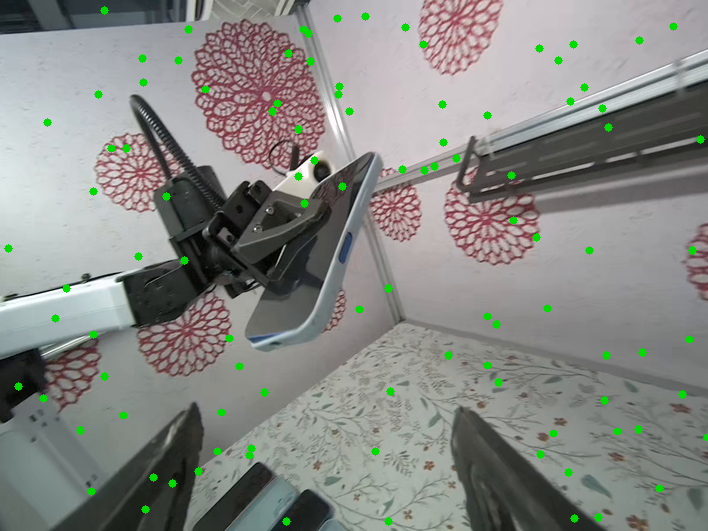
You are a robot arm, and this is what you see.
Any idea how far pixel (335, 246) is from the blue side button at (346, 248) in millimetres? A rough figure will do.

7

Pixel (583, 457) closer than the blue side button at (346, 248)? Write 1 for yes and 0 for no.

0

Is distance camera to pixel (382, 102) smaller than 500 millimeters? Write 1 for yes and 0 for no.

0

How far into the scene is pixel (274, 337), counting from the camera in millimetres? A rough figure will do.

151

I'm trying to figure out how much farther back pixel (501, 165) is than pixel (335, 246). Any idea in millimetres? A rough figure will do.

370

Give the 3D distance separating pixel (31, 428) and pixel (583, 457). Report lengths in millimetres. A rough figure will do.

706

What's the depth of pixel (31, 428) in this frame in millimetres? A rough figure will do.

329

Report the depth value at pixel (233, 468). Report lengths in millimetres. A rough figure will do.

619

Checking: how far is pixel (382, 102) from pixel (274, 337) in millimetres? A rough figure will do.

753

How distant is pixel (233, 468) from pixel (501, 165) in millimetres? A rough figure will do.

769

